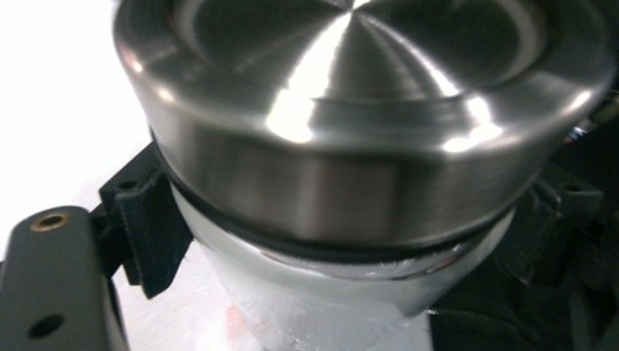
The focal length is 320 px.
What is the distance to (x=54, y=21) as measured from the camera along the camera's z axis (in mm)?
300

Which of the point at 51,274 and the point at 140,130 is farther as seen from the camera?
the point at 140,130

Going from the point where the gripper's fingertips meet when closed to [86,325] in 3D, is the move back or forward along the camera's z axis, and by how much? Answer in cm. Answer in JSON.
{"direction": "back", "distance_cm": 6.0}

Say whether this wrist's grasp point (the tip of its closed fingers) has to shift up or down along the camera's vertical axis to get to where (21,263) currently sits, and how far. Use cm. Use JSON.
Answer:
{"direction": "down", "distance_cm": 2.0}

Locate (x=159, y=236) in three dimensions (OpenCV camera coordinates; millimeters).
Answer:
(-37, 15, 78)

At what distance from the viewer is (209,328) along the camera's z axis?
16.9 centimetres

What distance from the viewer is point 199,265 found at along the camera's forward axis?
0.614 ft

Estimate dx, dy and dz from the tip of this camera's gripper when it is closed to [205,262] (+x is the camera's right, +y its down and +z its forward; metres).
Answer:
(-0.067, 0.056, 0.081)

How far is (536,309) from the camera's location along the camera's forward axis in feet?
0.659

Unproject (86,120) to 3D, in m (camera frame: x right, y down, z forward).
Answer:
(-0.168, -0.041, 0.237)

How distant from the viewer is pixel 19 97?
0.242m

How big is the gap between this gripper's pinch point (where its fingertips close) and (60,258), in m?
0.074

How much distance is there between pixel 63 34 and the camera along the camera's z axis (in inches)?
11.44

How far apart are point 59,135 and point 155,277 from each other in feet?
0.691

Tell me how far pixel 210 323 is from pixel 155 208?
0.120m

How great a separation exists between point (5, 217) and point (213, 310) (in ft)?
0.456

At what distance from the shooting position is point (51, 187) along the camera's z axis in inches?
7.98

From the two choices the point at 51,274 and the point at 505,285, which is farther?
the point at 505,285

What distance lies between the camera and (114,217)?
0.241 feet

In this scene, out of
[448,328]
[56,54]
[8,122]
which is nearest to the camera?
[448,328]

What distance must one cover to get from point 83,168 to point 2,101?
3.81 inches

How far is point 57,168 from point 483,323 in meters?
0.293

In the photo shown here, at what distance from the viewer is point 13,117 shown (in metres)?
0.230

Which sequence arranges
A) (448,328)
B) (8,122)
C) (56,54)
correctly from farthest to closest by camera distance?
(56,54) > (8,122) > (448,328)

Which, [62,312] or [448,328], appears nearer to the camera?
[62,312]

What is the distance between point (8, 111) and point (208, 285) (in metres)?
0.204

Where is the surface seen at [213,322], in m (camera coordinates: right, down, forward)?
(-0.052, 0.079, 0.171)
